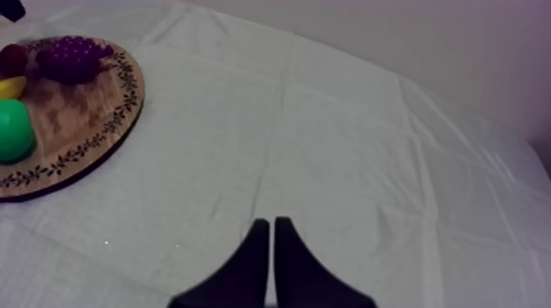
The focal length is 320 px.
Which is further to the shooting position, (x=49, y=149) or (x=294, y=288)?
(x=49, y=149)

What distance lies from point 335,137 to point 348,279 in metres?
0.201

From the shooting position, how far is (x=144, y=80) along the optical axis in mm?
402

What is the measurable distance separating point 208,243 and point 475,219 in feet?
1.157

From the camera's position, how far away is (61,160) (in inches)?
10.89

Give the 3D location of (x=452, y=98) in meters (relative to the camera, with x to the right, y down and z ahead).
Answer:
(0.365, -0.124, 0.619)

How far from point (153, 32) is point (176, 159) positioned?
0.962ft

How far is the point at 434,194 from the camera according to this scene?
0.397 metres

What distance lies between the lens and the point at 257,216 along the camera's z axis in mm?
306

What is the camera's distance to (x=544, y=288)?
31.8 cm

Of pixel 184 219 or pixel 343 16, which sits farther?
pixel 343 16

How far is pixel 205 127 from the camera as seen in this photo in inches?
14.70

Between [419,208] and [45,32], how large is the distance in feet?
2.233

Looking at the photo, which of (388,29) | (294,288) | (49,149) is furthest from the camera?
(388,29)

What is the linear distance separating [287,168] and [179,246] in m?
0.151

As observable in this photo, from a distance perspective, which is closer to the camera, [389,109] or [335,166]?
[335,166]

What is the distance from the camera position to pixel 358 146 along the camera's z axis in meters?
0.422

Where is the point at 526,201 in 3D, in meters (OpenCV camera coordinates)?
(0.441, 0.084, 0.454)

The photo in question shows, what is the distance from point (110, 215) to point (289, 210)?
177 mm

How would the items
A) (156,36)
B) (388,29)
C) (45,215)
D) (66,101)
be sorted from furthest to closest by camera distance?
1. (388,29)
2. (156,36)
3. (66,101)
4. (45,215)

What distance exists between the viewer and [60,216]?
0.243 m

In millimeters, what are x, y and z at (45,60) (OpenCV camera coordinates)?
(-337, -134, 342)

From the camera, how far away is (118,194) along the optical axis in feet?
0.916
